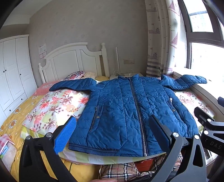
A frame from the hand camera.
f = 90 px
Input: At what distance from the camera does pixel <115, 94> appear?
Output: 52.7 centimeters
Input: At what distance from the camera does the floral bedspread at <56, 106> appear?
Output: 44.2 centimeters
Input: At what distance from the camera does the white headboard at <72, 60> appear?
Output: 138.0 centimeters
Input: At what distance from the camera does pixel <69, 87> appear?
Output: 62.8 centimeters
